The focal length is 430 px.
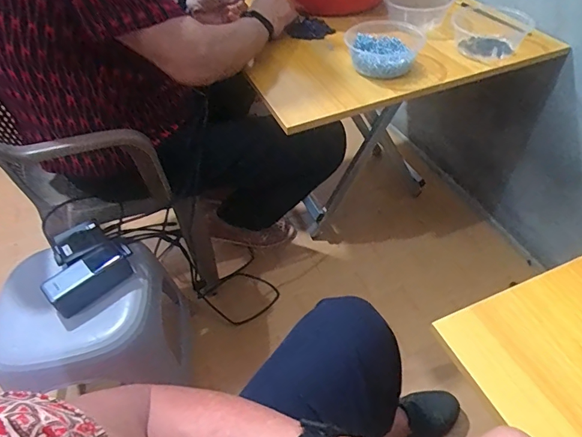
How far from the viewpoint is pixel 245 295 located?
1022 mm

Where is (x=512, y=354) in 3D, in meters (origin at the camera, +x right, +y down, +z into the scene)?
(0.208, 0.128, 0.400)

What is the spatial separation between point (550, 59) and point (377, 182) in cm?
55.4

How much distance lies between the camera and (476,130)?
1.127 meters

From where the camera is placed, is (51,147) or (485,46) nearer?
(51,147)

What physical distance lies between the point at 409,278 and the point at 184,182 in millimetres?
581

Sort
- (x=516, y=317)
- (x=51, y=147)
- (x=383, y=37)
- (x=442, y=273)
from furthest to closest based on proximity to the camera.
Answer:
(x=442, y=273), (x=383, y=37), (x=51, y=147), (x=516, y=317)

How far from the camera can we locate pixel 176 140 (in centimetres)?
80.0

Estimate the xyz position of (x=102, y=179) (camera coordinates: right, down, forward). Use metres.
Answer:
(-0.356, -0.074, 0.807)

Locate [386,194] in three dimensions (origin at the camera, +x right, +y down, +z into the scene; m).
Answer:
(0.283, -0.072, 1.262)

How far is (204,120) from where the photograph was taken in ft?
2.656

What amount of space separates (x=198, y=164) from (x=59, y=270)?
11.76 inches

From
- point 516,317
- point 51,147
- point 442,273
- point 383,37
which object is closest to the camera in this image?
point 516,317

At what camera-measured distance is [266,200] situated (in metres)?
1.011

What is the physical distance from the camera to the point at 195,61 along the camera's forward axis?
69.2cm

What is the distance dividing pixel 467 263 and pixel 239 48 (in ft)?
2.356

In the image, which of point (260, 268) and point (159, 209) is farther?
point (260, 268)

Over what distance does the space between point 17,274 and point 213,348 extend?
0.428m

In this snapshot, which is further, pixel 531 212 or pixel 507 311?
pixel 531 212

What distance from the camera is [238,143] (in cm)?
85.2

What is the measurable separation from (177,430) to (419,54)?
0.764 metres

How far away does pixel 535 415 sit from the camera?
36.3 cm

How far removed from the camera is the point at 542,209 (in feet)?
3.285
